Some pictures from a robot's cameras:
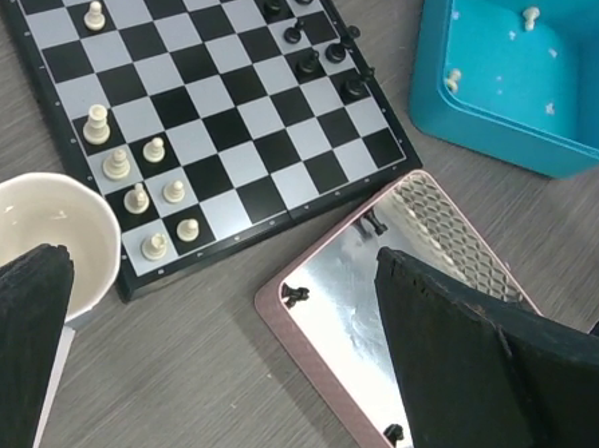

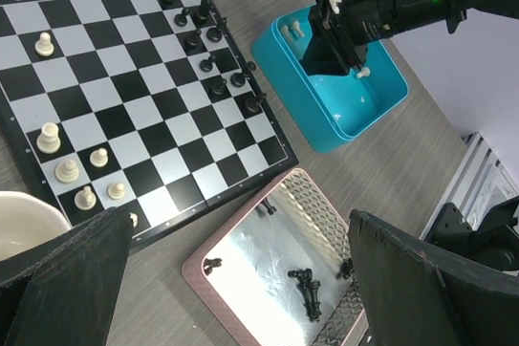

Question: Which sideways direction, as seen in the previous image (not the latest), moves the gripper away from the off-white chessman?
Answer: right

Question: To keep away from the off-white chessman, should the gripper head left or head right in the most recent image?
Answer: right

